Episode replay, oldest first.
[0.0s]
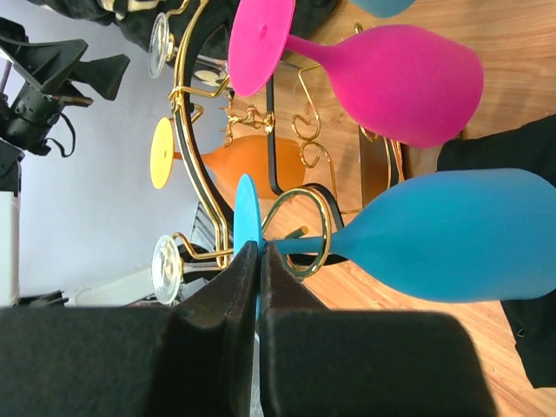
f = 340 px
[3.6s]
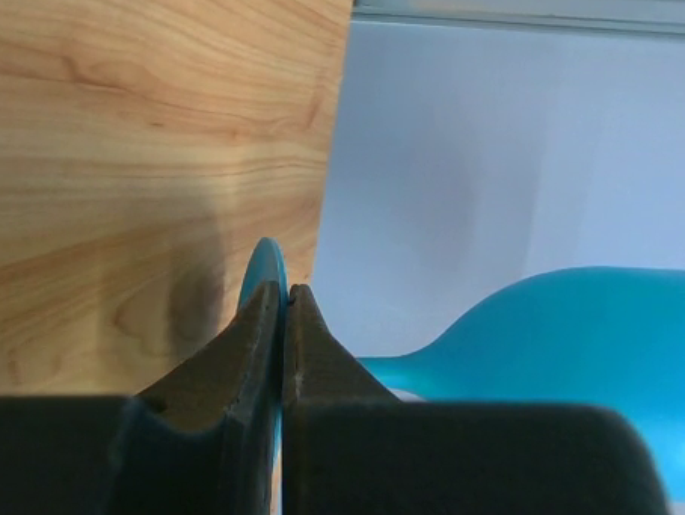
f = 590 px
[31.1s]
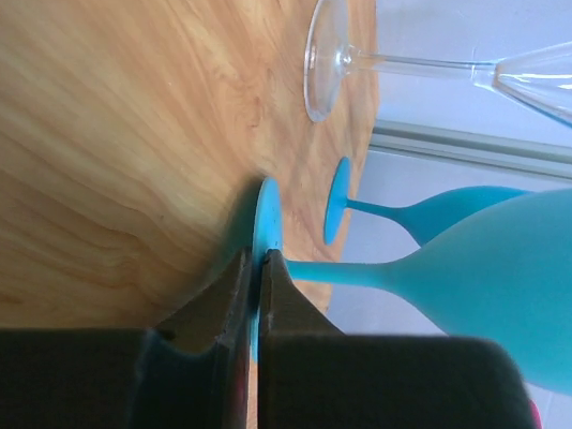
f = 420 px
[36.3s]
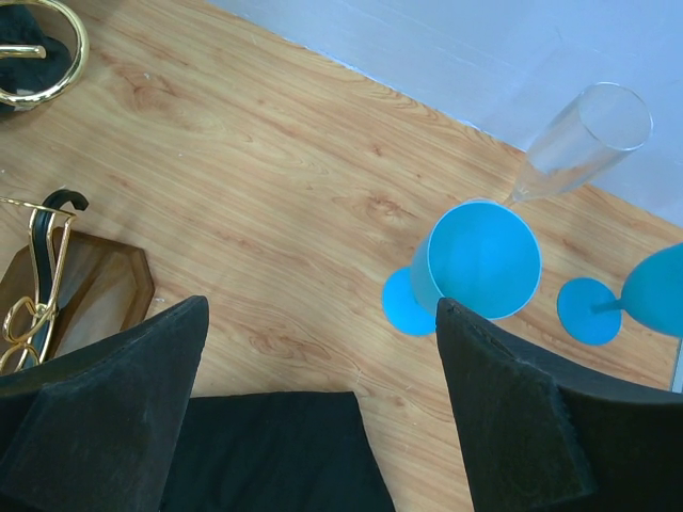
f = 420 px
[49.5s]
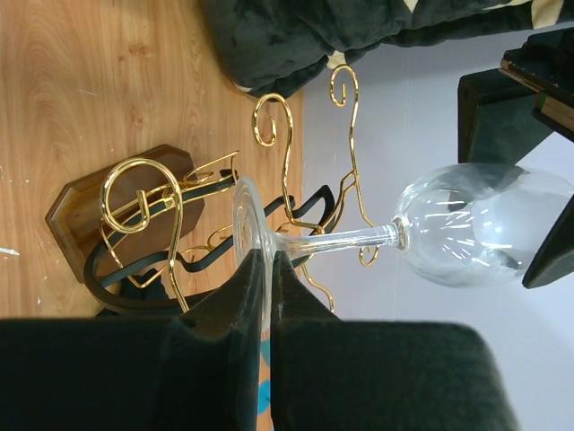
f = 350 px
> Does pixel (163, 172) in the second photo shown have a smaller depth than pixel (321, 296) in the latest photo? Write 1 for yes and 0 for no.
1
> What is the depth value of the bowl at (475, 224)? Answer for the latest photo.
16.3 centimetres
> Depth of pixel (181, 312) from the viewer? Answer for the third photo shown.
8.9 centimetres
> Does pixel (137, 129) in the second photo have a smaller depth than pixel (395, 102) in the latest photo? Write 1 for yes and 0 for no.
1
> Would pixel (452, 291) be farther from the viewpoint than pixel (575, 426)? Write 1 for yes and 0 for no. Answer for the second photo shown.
1
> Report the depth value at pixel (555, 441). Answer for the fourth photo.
6.9 centimetres
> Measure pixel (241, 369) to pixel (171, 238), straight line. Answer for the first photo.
28.8 centimetres
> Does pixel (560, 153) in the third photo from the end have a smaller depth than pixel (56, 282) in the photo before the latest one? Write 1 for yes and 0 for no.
0
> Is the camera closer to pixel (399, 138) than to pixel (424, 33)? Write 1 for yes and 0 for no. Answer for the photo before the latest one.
0
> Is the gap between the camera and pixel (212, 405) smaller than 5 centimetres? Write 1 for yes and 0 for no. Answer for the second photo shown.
0
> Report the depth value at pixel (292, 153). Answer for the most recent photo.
78.7 centimetres
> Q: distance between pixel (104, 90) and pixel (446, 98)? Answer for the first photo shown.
50.1 centimetres
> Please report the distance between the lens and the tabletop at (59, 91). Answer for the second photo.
12.1 centimetres
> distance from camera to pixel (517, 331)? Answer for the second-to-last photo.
44.4 centimetres
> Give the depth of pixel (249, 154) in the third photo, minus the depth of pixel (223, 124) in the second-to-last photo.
-32.2 centimetres
